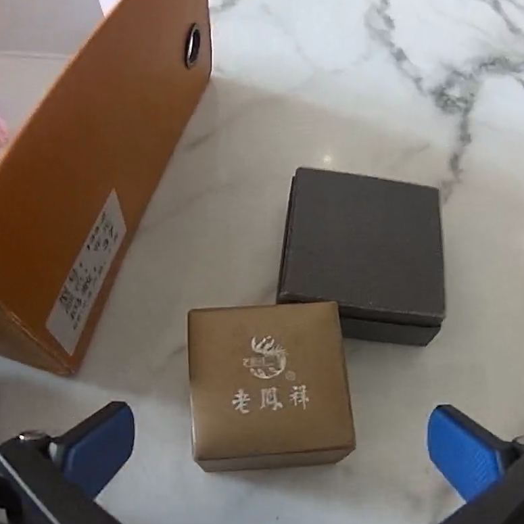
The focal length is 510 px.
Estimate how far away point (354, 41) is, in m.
0.339
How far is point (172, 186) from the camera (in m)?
0.268
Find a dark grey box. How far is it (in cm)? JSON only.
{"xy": [361, 248], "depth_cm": 21.8}
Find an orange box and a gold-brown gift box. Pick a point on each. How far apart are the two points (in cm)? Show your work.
Orange box: at (101, 192), depth: about 20.0 cm
Gold-brown gift box: at (268, 381), depth: about 18.0 cm
Gap across the image: about 10.2 cm
Depth gap = 20.0 - 18.0 = 2.0 cm
Straight-line distance = sqrt(gap across the image^2 + depth gap^2) = sqrt(10.2^2 + 2.0^2) = 10.4 cm
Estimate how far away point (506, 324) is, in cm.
24.1
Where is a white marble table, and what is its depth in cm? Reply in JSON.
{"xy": [494, 105], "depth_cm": 31.8}
